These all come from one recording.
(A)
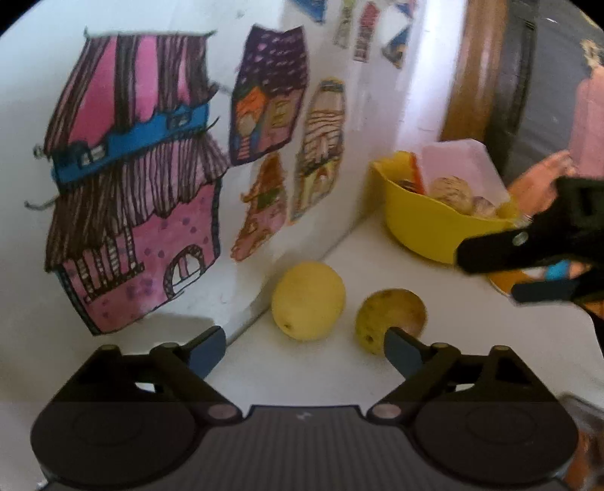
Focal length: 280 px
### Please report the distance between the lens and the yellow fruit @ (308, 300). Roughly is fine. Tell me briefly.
Roughly 8 in.

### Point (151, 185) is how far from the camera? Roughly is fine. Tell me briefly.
Close to 3 in.

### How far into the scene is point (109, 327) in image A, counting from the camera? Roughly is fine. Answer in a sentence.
I'd estimate 4 in.

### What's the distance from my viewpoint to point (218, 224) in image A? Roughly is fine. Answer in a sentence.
The camera is 5 in from point (218, 224) in image A.

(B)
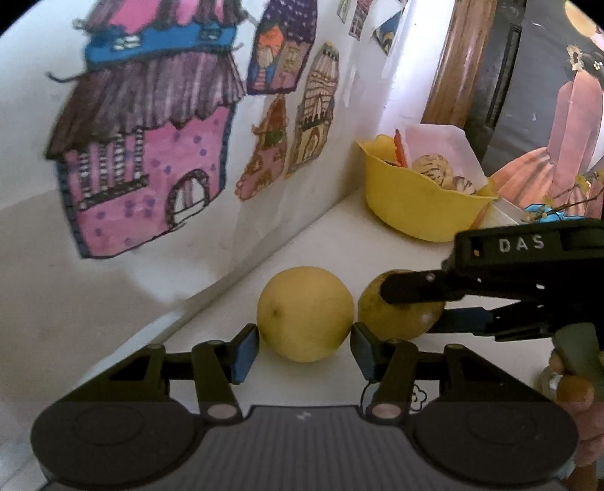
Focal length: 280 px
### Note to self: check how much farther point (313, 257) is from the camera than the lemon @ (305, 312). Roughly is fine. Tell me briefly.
Something like 5 in.

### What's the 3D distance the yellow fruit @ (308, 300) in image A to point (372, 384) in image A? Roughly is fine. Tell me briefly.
Just about 3 in.

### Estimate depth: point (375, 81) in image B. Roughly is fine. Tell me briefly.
12 in from the camera.

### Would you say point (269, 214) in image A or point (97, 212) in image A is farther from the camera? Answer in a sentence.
Point (269, 214) in image A is farther.

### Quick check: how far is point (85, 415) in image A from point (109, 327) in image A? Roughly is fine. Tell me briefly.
2 in

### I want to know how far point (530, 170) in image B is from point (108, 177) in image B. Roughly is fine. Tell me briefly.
Straight line: 31 in.

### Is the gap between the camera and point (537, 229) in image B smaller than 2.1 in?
No

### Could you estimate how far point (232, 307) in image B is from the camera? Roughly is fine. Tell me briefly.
Somewhere near 7 in.

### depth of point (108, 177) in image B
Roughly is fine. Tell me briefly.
Maybe 3 in.

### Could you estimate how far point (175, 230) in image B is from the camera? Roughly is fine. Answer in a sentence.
Point (175, 230) in image B sits about 4 in away.

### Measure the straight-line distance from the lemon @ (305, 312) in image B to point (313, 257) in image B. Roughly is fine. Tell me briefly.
About 5 in, straight-line.

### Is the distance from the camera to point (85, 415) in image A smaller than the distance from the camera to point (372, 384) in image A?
Yes

